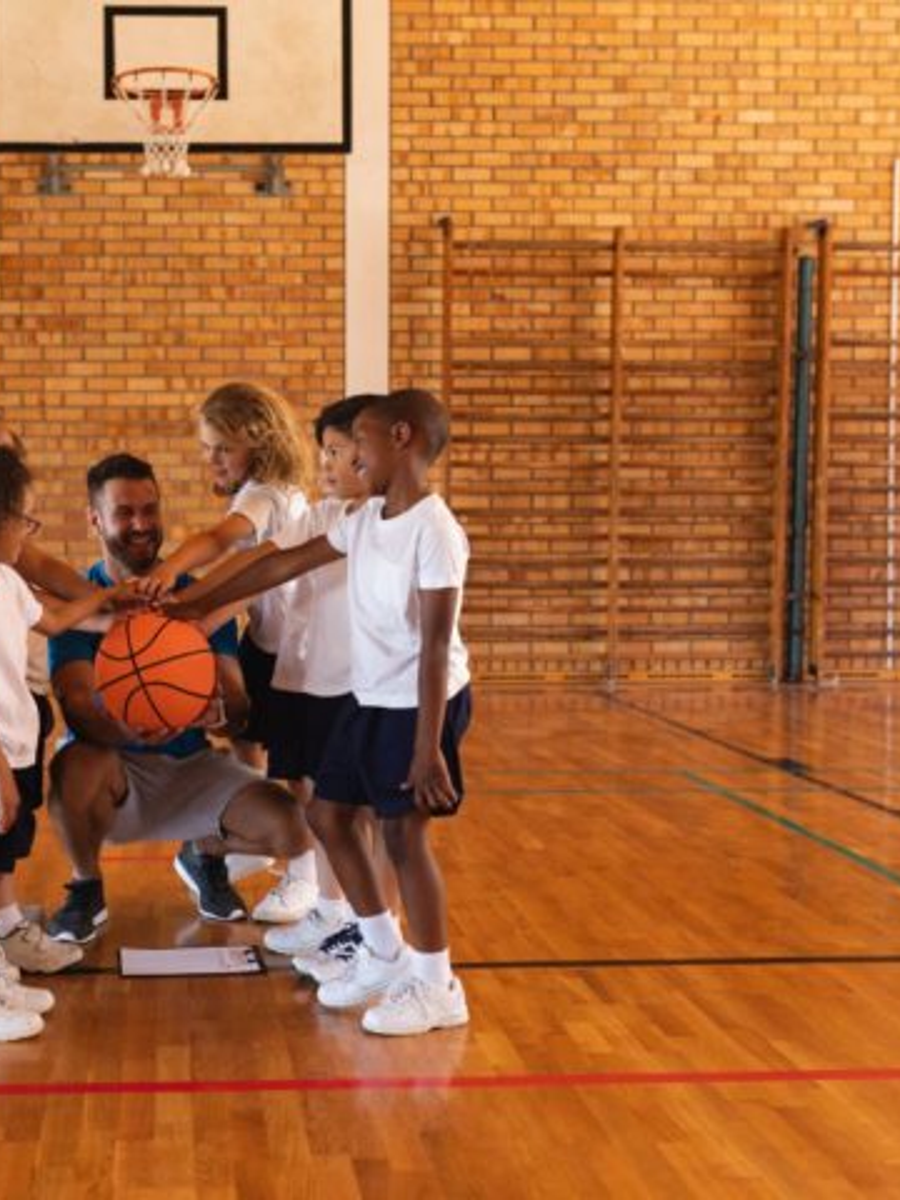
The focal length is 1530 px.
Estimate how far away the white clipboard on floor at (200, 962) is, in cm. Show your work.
Edge pixels: (119, 963), (262, 960)
Physical size ≈ 34.5 cm
Apparent size = √((262 - 119)² + (963 - 960)²) = 143 px
Depth = focal length × physical size / apparent size = 1530 × 34.5 / 143 = 369.1 cm
